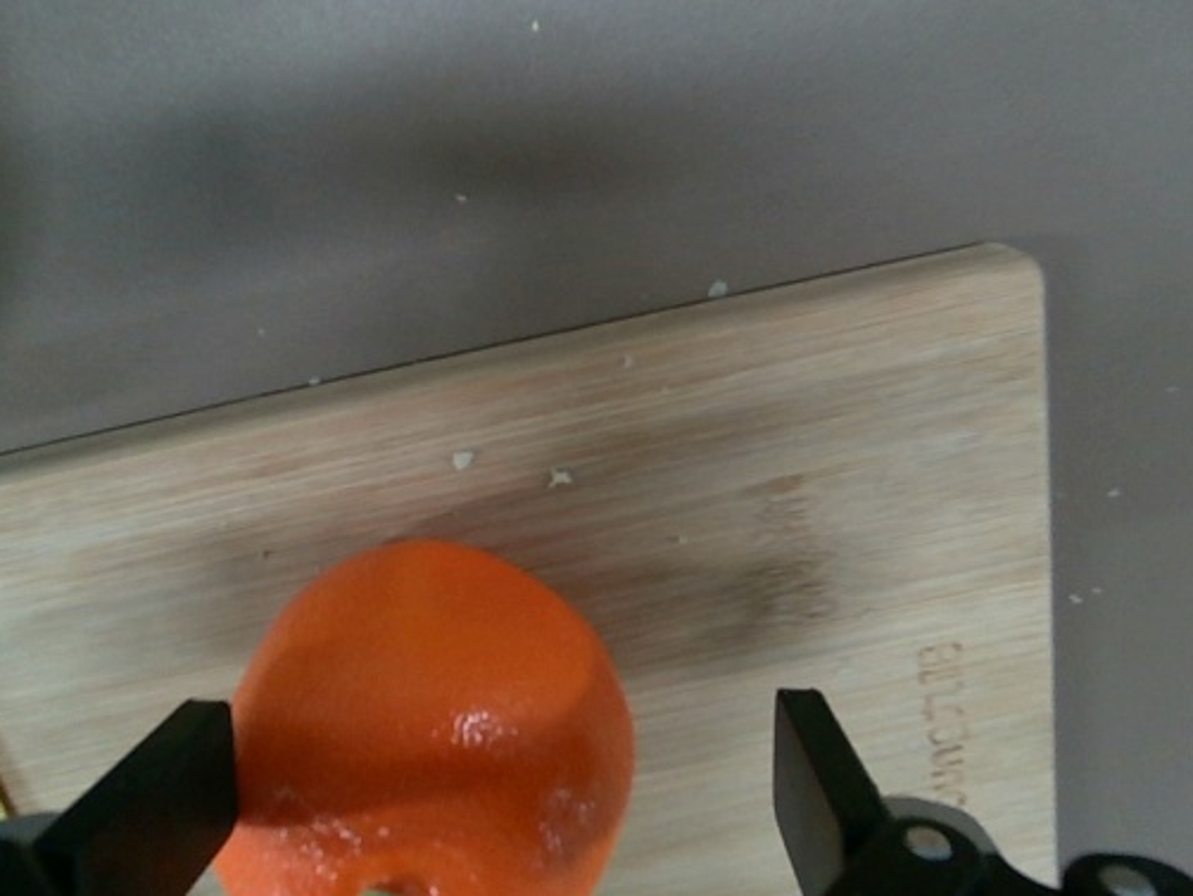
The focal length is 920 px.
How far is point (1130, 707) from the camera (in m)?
0.230
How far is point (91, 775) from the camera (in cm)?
19.9
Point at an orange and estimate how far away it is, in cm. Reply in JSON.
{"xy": [438, 737], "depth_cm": 13.9}
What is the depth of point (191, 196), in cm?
17.2
